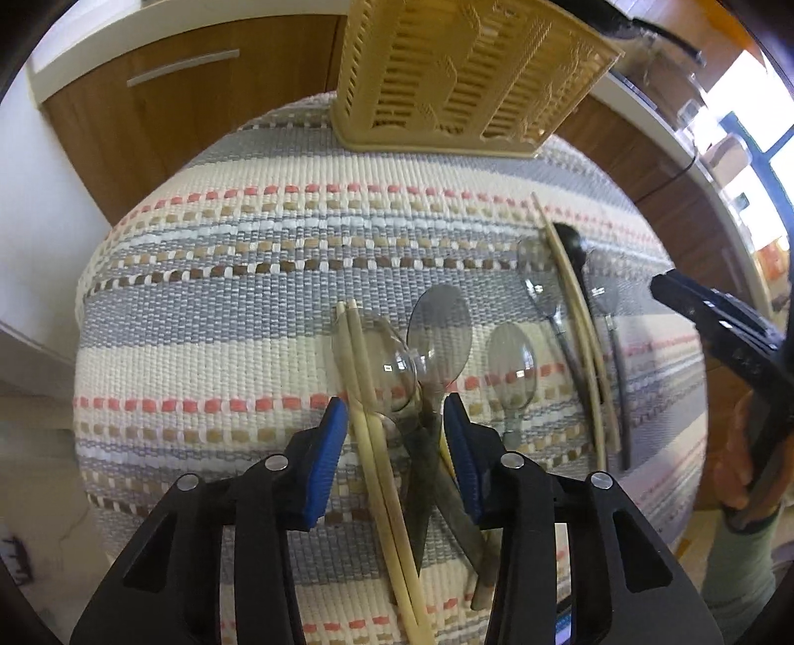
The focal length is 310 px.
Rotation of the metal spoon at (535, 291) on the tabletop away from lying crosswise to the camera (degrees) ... 74°
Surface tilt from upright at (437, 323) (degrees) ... 87°
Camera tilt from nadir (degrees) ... 23°
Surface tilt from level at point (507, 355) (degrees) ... 0°
